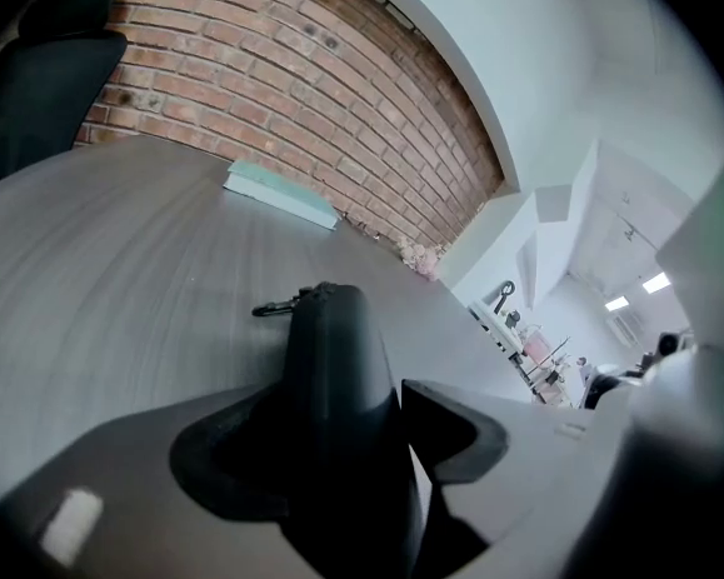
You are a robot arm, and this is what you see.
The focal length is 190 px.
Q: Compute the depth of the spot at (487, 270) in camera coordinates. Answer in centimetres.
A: 109.5 cm from the camera.
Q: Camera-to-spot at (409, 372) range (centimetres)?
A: 20.2 cm, roughly.
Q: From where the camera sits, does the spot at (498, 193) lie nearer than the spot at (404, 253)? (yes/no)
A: no
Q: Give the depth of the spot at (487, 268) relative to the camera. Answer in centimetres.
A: It's about 106.9 cm away.
